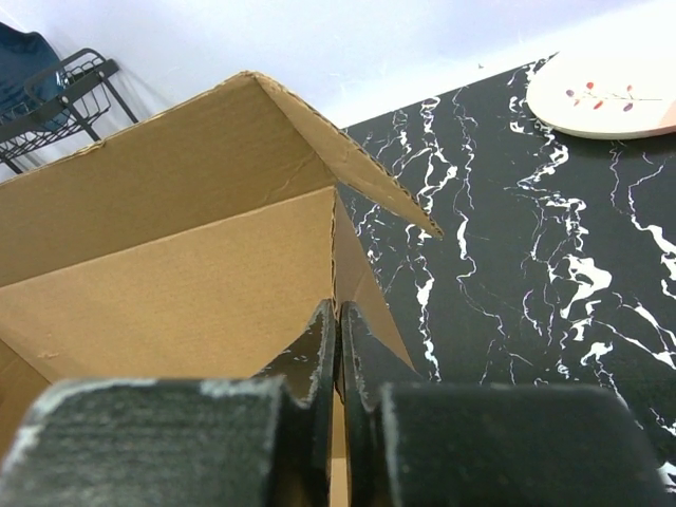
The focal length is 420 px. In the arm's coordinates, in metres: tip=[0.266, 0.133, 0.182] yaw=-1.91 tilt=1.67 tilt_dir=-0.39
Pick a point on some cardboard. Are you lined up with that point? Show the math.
Cardboard: pixel (176, 248)
Going straight down, the gripper lands at: (465, 469)
Error right in the image: about -0.066 m
Error up in the image: about 0.040 m
Image right, in the arm's axes = (cos(yaw), sin(yaw)) = (cos(-1.91), sin(-1.91)) = (-0.333, -0.943)
Image up, in the arm's axes = (-sin(yaw), cos(yaw)) = (0.943, -0.333)
Move = error right * image right + error up * image up = -0.066 * (-0.333, -0.943) + 0.040 * (0.943, -0.333) = (0.060, 0.049) m
Target = tip + move = (0.266, 0.133) + (0.060, 0.049) = (0.326, 0.182) m
Length of the move = sqrt(0.060^2 + 0.049^2) = 0.077 m
Lined up (within 0.02 m)? 0.077 >= 0.02, so no
